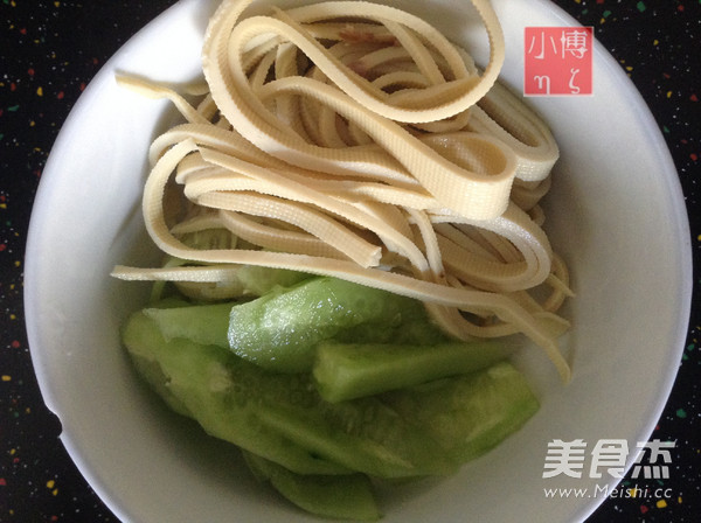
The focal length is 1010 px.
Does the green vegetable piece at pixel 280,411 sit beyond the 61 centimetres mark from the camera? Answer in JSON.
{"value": false}
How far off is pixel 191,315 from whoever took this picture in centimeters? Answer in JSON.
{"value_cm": 25.9}
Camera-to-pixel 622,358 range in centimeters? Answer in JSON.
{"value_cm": 24.8}
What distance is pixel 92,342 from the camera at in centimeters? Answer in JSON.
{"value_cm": 26.1}
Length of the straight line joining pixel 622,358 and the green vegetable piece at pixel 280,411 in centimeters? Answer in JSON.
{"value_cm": 8.6}
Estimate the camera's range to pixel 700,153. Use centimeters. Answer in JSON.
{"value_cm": 28.0}
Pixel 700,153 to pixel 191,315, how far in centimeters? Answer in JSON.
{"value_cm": 14.7}
